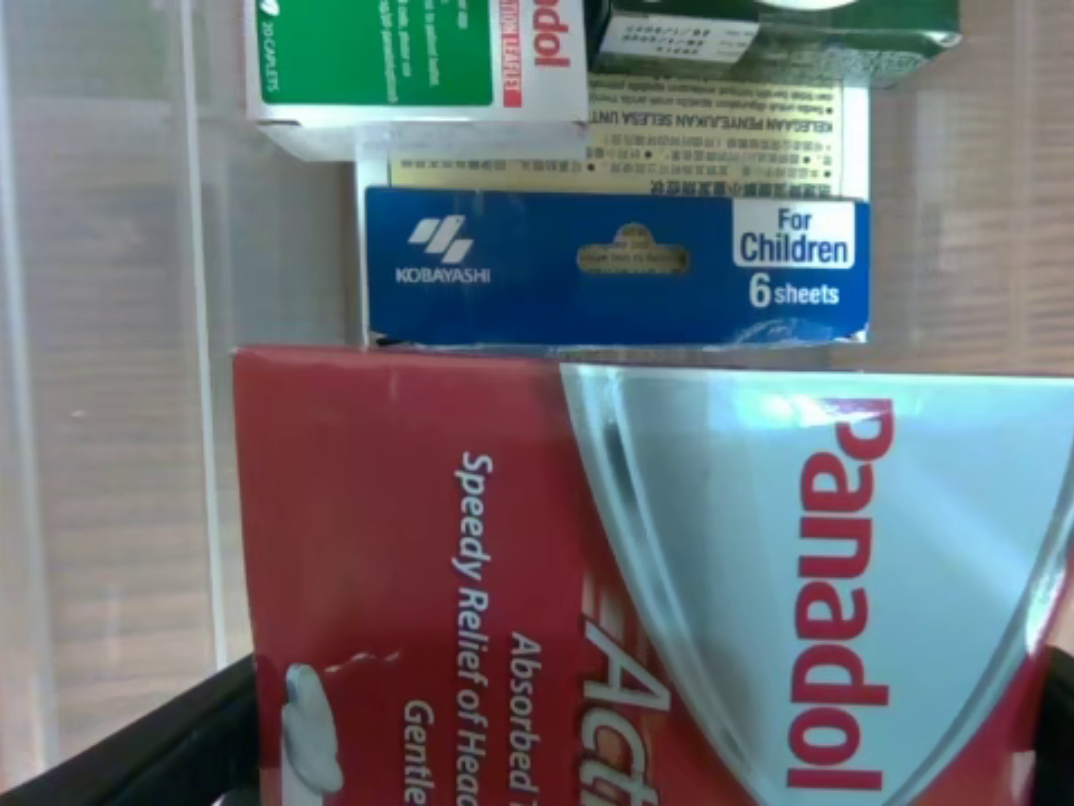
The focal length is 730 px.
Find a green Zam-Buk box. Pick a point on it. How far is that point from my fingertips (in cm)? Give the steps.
Where the fingertips would meet: at (629, 662), depth ≈ 9.5 cm
Green Zam-Buk box: at (773, 41), depth ≈ 12.6 cm
Forward = object depth - fingertip depth = 12.6 - 9.5 = 3.1 cm
Right of the fingertips ≈ 2.5 cm
Down from the fingertips ≈ -9.7 cm
Straight-line distance = √(forward² + right² + down²) = √(3.1² + 2.5² + (-9.7)²) = 10.5 cm
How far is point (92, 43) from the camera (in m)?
0.15
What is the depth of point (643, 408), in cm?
6.5
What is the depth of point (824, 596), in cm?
6.6
